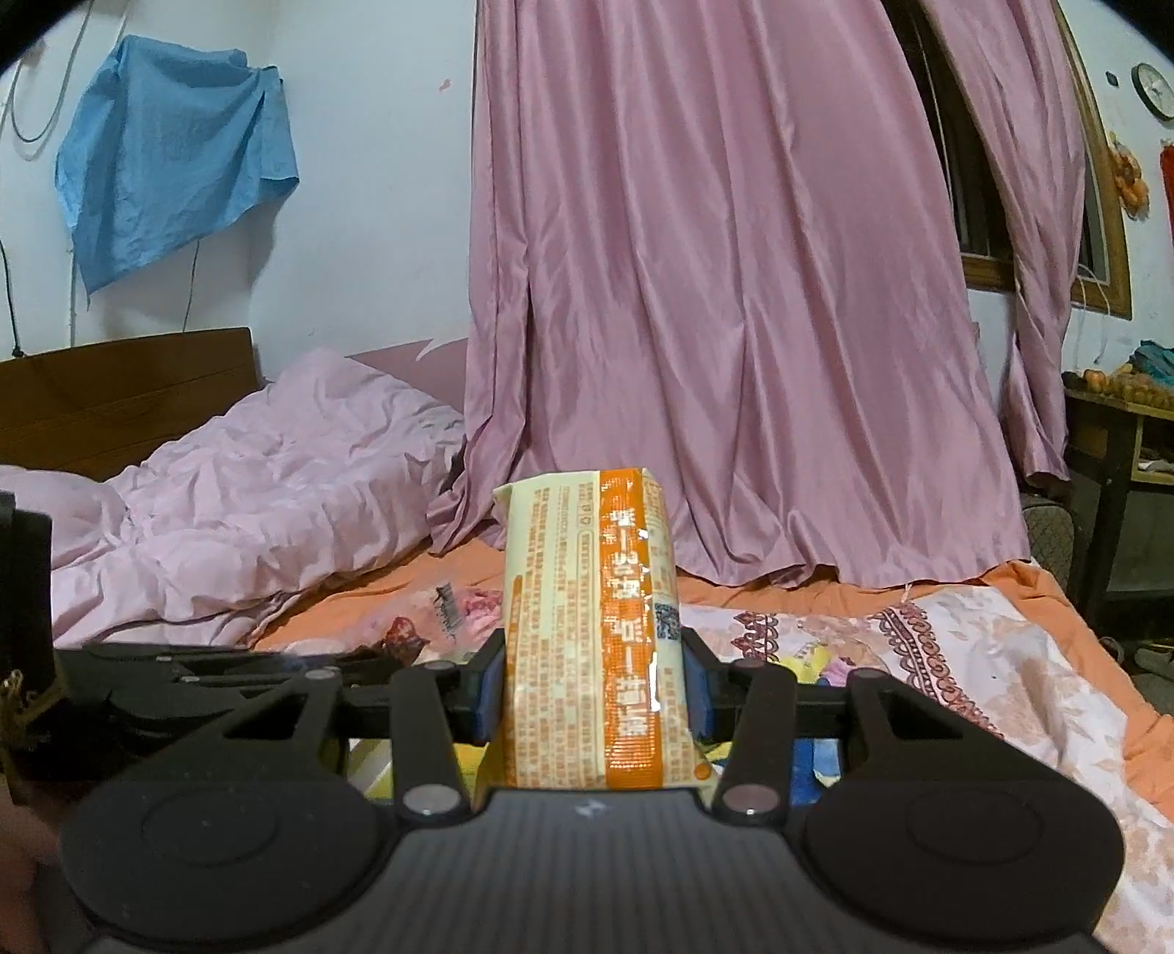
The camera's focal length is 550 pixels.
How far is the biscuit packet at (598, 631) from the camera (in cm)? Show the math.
Real size ≈ 4.2 cm
Opposite edges: (507, 639), (679, 625)
Size in pixels = sqrt((679 - 507)^2 + (639 - 625)^2) = 173 px
Distance = focal length * real size / size in pixels = 550 * 4.2 / 173 = 13.4 cm
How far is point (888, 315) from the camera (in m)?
0.87
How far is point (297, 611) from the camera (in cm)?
75.1
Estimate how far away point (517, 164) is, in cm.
99.7
